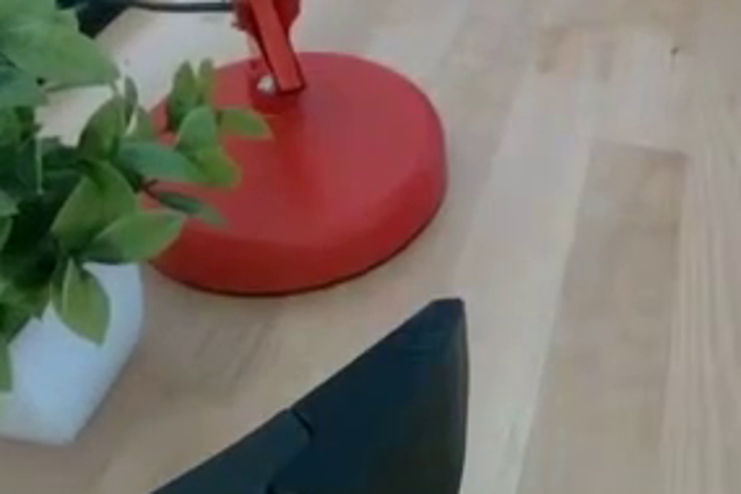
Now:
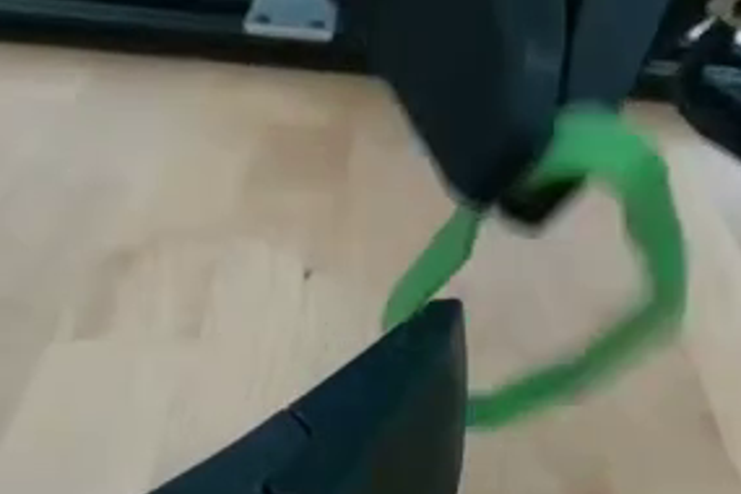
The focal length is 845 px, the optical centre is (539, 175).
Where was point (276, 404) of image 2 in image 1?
[659, 121]
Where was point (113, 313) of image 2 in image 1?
[555, 62]
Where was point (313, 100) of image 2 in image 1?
out of view
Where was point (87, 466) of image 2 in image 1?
[554, 138]
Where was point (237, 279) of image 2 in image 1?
[629, 50]
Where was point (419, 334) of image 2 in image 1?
on the gripper
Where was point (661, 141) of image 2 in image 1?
out of view
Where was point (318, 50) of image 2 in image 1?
out of view
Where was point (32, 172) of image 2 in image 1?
out of view
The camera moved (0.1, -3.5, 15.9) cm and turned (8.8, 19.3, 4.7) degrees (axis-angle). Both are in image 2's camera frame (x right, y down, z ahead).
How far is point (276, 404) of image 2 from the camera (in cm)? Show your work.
Same point in image 1: (659, 121)
Lens distortion: small
Without the rotation = (659, 121) rotated by (-8.8, -19.3, -4.7) degrees = (372, 254)
Disparity in y = 254 - 404 = -150 px
Pixels from centre = 254 - 175 = 79 px
Depth = (focal length * move down - pixels from centre * move ahead) / disparity = (845 * (-3.5) - 79 * 15.9) / (-150) = (-2957.5 - 1256.1) / (-150) = -4213.6 / (-150) = 28.1 cm
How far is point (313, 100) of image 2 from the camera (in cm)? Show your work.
Same point in image 1: out of view, so can't triangulate
Estimated depth ≈ 46.3 cm
